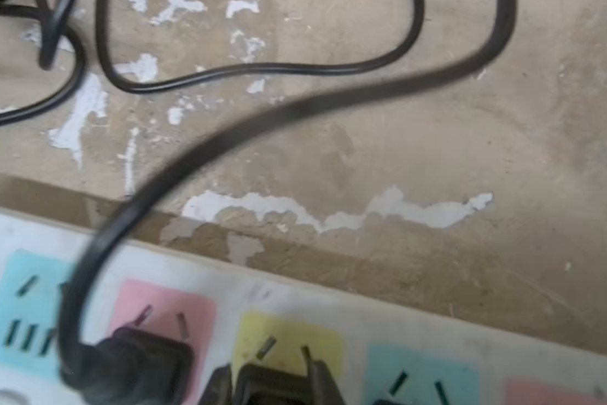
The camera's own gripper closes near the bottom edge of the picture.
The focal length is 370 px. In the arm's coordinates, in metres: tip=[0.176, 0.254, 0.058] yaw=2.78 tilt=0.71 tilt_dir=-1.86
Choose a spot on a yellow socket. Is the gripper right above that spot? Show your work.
Yellow socket: at (288, 333)
Spot straight below the gripper: (267, 387)
Error right in the image ≈ 0.006 m
Error up in the image ≈ 0.010 m
Image right, in the arm's axes = (cos(yaw), sin(yaw)) = (cos(2.78), sin(2.78)) = (-0.935, 0.354)
Image up, in the arm's axes = (-sin(yaw), cos(yaw)) = (-0.354, -0.935)
Move = error right × image right + error up × image up = 0.006 × (-0.935, 0.354) + 0.010 × (-0.354, -0.935) = (-0.009, -0.007) m
Goal = tip + move = (0.176, 0.254) + (-0.009, -0.007) = (0.167, 0.247) m
Distance to move = √((-0.009)² + (-0.007)²) = 0.011 m
Lined up (within 0.02 m)? 0.011 < 0.02, so yes
